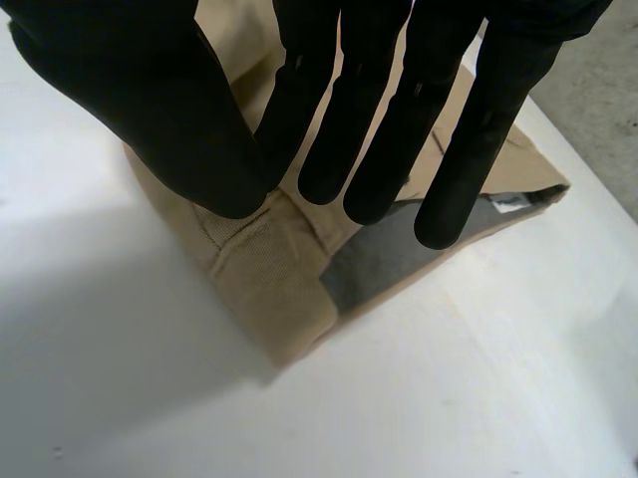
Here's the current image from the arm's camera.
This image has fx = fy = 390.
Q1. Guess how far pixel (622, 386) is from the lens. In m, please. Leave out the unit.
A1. 0.26

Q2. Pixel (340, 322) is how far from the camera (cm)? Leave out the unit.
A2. 18

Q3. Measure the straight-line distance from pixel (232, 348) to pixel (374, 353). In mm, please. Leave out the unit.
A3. 68

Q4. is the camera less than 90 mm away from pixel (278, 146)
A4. No.

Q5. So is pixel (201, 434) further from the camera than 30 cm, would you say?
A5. No.

